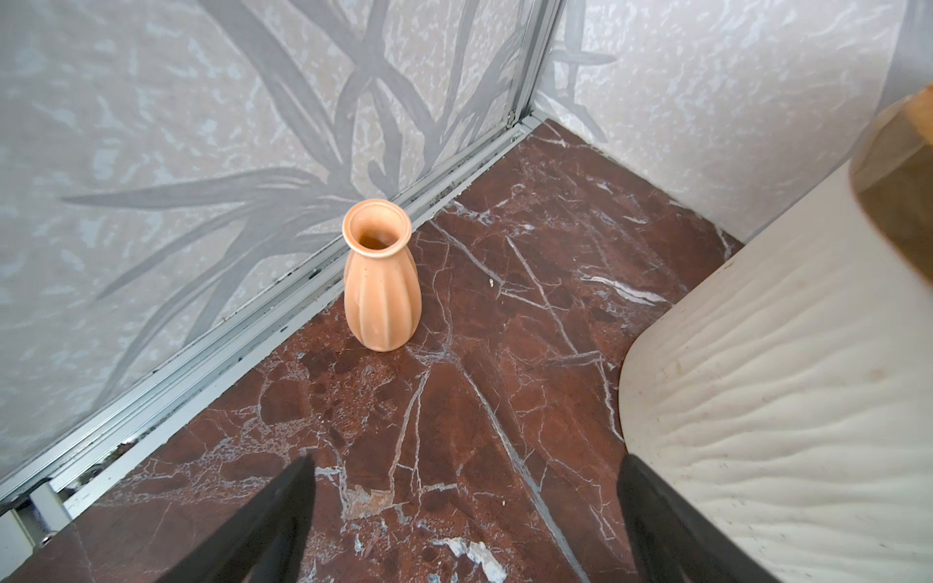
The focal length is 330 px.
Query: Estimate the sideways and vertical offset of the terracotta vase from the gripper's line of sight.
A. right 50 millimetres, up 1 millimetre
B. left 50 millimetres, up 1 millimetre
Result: B
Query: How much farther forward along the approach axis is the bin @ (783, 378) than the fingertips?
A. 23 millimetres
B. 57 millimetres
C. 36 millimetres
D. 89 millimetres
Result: B
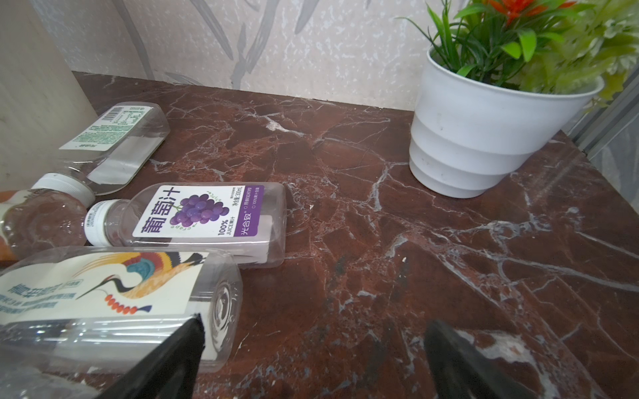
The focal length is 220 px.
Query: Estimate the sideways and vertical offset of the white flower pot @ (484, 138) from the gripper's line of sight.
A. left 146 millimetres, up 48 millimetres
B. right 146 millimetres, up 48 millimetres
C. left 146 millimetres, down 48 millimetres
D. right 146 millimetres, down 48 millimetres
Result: B
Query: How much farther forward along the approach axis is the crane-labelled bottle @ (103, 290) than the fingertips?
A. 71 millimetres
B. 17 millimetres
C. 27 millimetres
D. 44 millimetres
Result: C
